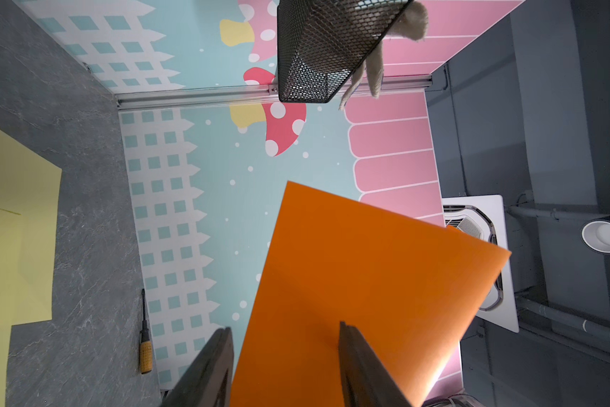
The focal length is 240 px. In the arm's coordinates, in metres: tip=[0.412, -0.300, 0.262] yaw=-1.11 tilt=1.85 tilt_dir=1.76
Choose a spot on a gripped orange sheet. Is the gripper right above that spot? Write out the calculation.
Gripped orange sheet: pixel (362, 265)
Going straight down, the gripper lands at: (282, 342)
Error right in the picture ≈ -0.012 m (measured parallel to the ground, though from here the point appears right of the landing spot)
Error up in the picture ≈ -0.015 m (measured parallel to the ground, though from here the point appears above the landing spot)
Picture right, in the arm's axes = (cos(yaw), sin(yaw)) = (cos(-1.11), sin(-1.11)) = (0.445, -0.896)
Picture up, in the arm's axes = (-sin(yaw), cos(yaw)) = (0.896, 0.445)
Move = error right · picture right + error up · picture up = -0.012 · (0.445, -0.896) + (-0.015) · (0.896, 0.445) = (-0.019, 0.004) m
New position = tip + move = (0.412, -0.300) + (-0.019, 0.004) = (0.393, -0.296) m
Distance to move = √((-0.019)² + 0.004²) = 0.019 m
Lined up (within 0.02 m)? 0.019 < 0.02, so yes
